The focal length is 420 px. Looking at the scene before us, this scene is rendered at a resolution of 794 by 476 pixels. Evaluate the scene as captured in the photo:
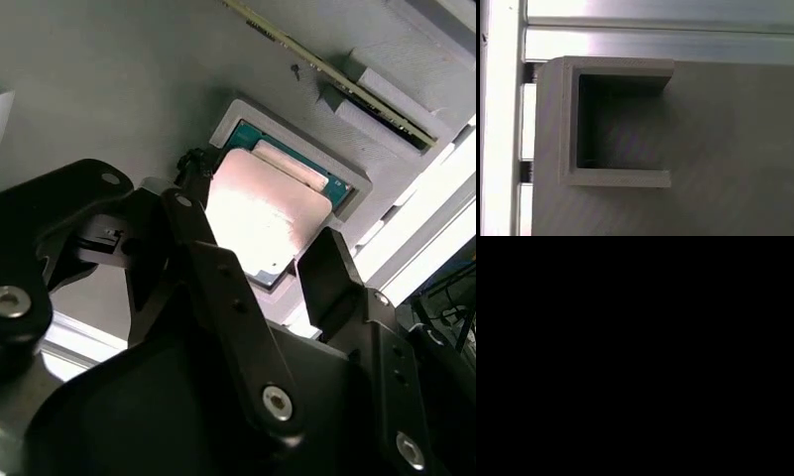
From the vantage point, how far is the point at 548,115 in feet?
0.533

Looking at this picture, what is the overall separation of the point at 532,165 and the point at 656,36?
7.2cm

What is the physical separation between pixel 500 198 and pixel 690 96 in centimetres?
8.5

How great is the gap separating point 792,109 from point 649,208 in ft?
0.224

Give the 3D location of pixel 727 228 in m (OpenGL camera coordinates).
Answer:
(0.035, -0.043, -0.162)

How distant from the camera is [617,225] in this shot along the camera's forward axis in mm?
159

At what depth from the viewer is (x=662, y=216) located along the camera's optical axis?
0.161 m

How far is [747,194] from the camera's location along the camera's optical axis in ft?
0.536

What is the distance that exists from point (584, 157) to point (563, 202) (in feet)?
0.085

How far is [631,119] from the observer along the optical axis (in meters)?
0.164

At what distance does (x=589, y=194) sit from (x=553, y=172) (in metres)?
0.016

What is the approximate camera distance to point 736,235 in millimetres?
162

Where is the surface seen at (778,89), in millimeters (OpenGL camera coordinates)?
(55, 11, -168)

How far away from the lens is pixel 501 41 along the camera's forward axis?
171mm

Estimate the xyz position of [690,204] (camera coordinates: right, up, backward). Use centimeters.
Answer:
(2.1, -3.4, -16.2)

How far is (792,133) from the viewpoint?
16.7 centimetres

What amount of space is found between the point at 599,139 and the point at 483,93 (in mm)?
52

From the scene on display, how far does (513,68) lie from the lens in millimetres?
169
